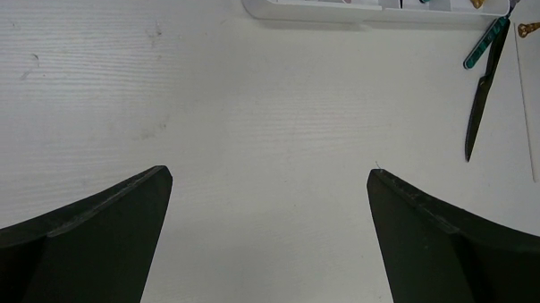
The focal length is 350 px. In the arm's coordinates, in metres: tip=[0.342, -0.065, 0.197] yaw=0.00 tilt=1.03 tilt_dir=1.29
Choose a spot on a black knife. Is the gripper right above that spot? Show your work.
Black knife: at (485, 82)
Where the gripper would land: (191, 170)
Error right in the image ~ 0.381 m
Error up in the image ~ 0.117 m
Image right, in the arm's axes = (cos(yaw), sin(yaw)) = (cos(0.00), sin(0.00)) = (1.000, 0.000)
Image up, in the arm's axes = (-sin(yaw), cos(yaw)) = (0.000, 1.000)
Move = error right * image right + error up * image up = 0.381 * (1.000, 0.000) + 0.117 * (0.000, 1.000) = (0.381, 0.117) m
New position = tip + move = (0.342, -0.065) + (0.381, 0.117) = (0.723, 0.052) m
Distance to move = sqrt(0.381**2 + 0.117**2) = 0.399 m
Lined up (within 0.02 m)? 0.399 >= 0.02, so no
